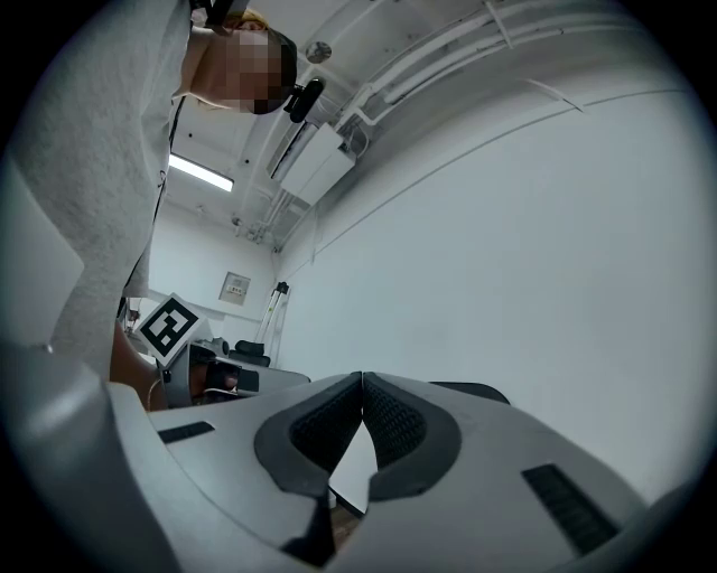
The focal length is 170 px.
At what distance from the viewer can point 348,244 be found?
143.2cm

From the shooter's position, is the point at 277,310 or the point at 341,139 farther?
the point at 277,310

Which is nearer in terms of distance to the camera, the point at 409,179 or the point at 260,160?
the point at 409,179

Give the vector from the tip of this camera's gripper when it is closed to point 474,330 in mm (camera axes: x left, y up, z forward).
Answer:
(-429, -106, 452)

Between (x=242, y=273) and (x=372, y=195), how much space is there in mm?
2790

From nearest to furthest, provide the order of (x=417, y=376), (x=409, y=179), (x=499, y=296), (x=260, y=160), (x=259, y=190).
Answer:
(x=499, y=296), (x=417, y=376), (x=409, y=179), (x=260, y=160), (x=259, y=190)

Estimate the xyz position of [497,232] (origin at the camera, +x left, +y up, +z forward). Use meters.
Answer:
(-0.568, 0.235, 0.577)

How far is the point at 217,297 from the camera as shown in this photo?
2.46 metres

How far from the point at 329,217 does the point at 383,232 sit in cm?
112.1

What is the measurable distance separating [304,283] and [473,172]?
1848 mm

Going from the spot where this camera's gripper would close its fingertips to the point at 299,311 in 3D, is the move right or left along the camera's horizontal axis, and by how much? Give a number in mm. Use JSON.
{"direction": "left", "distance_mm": 673}

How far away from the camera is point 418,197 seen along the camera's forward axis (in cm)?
99.1

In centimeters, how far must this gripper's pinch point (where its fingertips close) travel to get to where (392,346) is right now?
76.0

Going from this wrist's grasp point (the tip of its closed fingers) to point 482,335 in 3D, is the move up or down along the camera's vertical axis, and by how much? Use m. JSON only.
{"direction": "down", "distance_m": 0.118}

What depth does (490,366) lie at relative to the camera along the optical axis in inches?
18.72

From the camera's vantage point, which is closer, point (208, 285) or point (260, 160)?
point (260, 160)

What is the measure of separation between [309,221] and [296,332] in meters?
1.75

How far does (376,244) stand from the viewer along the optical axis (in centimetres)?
115.4

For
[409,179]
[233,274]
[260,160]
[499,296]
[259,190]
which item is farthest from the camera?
[233,274]

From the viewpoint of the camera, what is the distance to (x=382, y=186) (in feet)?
4.44

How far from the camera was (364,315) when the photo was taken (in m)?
1.03

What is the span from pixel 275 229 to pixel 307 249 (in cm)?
123.5

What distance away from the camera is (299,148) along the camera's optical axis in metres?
1.40

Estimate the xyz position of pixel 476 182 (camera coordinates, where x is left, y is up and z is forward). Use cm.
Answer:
(-59.8, 55.0, 69.9)

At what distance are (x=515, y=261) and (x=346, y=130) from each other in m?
1.83

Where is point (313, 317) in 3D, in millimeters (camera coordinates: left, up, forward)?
(447, -267, 1518)

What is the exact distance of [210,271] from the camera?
244.0 centimetres
